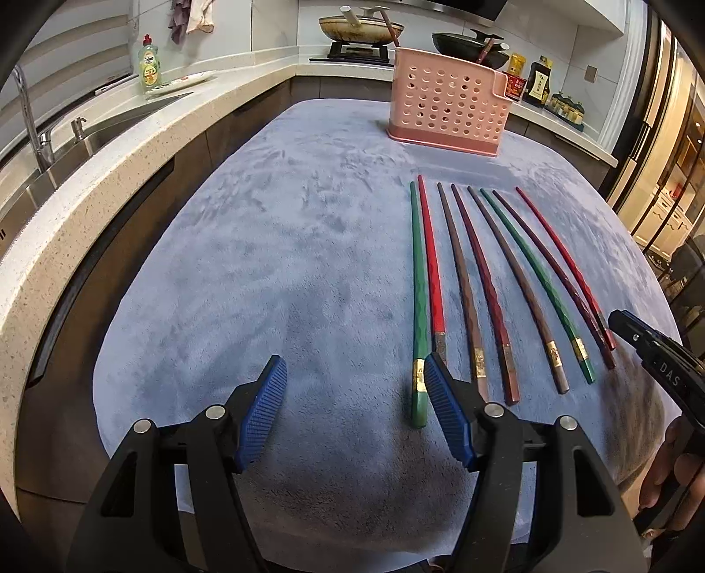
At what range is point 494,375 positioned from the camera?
0.480 ft

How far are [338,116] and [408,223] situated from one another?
324 mm

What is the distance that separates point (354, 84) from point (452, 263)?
0.75 m

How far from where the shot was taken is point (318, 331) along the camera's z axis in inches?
6.29

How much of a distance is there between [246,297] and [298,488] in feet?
0.40

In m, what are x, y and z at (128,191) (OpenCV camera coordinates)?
(-0.223, -0.094, 0.187)

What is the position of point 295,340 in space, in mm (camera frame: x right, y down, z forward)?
(-34, 32, 155)

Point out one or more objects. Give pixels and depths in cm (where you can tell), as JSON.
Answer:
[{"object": "grey-blue plush bench", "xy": [265, 265], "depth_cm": 18.9}, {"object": "speckled kitchen worktop", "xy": [110, 168]}]

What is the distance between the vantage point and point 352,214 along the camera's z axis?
0.757ft

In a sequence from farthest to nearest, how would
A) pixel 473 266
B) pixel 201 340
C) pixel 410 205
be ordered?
1. pixel 410 205
2. pixel 473 266
3. pixel 201 340

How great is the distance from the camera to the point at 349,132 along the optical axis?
1.185ft

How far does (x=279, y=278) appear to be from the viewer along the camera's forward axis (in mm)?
183

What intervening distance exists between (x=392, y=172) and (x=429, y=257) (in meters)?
0.14

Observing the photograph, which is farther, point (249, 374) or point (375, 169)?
point (375, 169)

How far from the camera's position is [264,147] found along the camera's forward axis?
1.043ft

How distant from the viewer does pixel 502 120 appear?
31.6cm

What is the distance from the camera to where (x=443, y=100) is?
0.30 m

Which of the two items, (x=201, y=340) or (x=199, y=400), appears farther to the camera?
(x=201, y=340)
